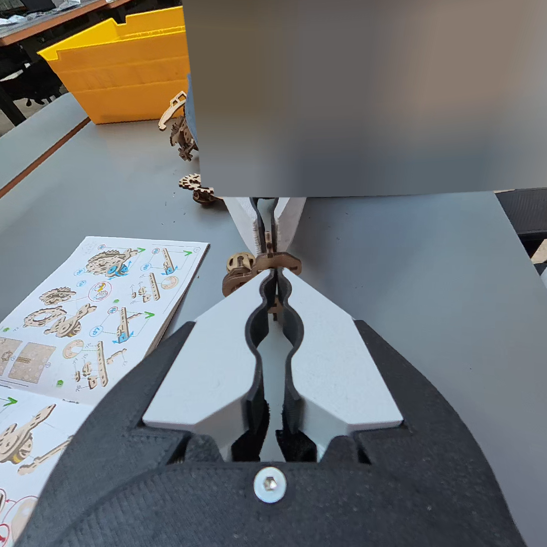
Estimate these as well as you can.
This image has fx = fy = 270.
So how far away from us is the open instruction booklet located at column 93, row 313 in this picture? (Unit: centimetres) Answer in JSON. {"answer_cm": 21.9}
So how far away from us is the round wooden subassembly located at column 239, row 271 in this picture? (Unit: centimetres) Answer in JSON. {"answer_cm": 16.3}
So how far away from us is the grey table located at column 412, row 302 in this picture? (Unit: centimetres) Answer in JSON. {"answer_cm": 18.8}
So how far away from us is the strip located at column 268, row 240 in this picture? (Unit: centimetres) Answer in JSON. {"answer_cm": 14.9}
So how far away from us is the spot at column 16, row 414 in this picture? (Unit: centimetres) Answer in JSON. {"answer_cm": 17.0}
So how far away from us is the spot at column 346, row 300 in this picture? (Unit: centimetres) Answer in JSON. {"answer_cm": 19.8}
